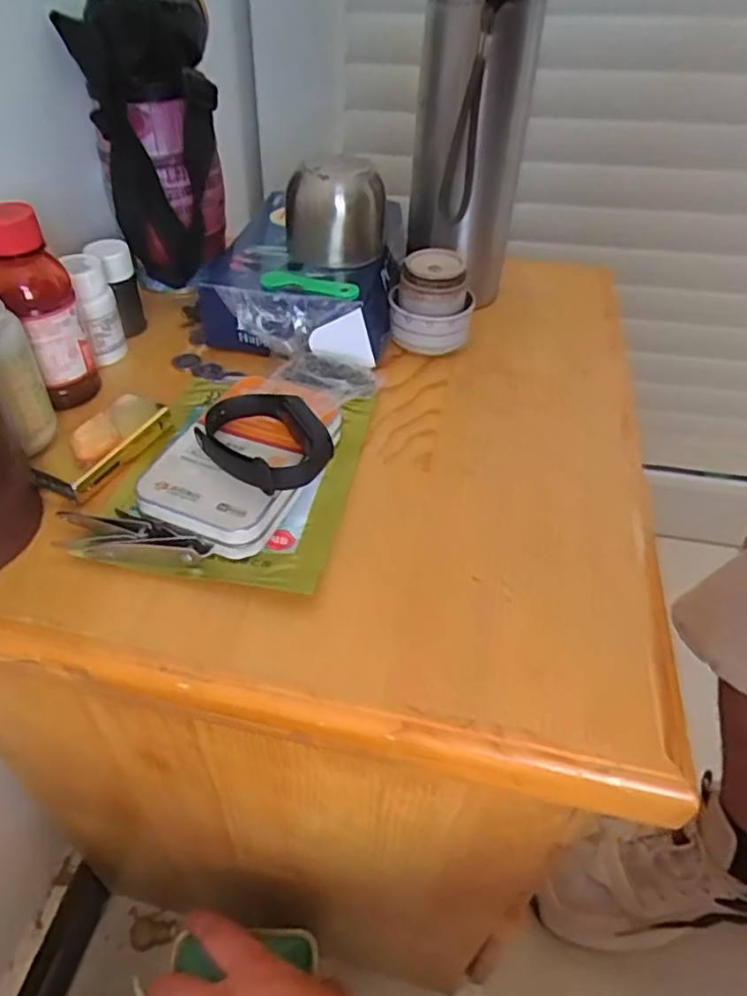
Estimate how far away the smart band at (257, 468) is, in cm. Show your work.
Endpoints: (197, 442), (333, 442)
Real size: about 6.5 cm
Size in pixels = 333 - 197 = 136 px
Focal length: about 640 px
Depth = focal length * real size / size in pixels = 640 * 6.5 / 136 = 30.6 cm
